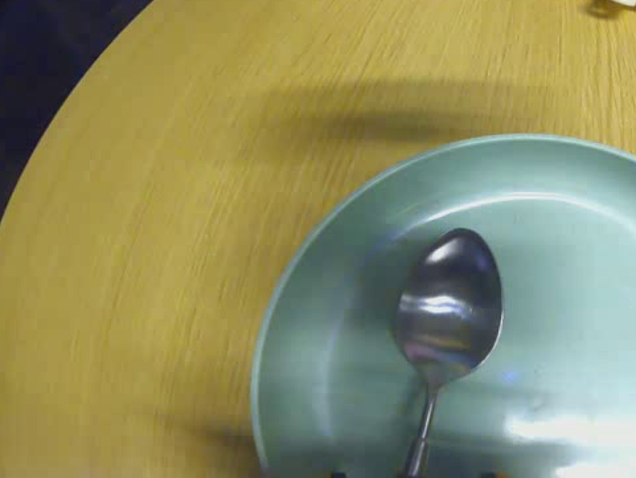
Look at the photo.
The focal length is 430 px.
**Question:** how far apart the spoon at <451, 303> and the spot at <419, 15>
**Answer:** 9.1 inches

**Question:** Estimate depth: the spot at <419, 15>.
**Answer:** 10.0 inches

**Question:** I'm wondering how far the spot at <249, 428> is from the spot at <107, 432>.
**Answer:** 4.2 inches

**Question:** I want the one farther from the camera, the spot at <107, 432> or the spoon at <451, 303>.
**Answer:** the spot at <107, 432>

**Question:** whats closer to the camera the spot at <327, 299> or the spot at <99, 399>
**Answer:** the spot at <327, 299>

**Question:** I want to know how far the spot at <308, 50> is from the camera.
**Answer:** 10.7 inches

